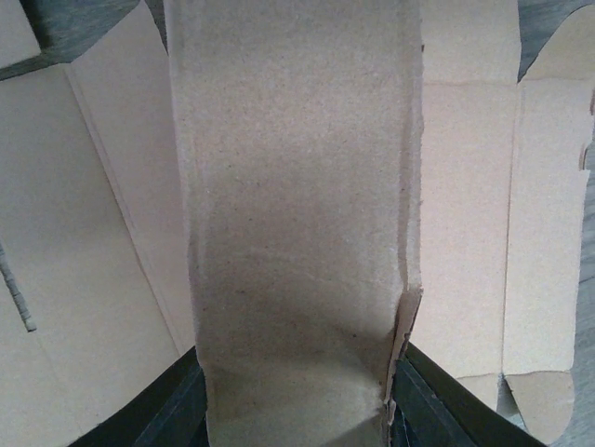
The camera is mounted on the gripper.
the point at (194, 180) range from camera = 6.7 centimetres
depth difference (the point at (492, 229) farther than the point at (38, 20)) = 4.4 centimetres
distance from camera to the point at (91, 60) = 18.1 centimetres
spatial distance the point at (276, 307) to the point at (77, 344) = 16.2 centimetres
